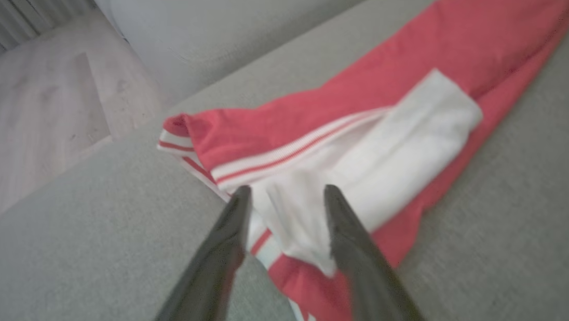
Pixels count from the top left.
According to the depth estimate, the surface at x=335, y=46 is 278 mm from the camera.
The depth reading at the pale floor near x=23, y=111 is 1290 mm.
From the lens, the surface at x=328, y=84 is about 202 mm away.
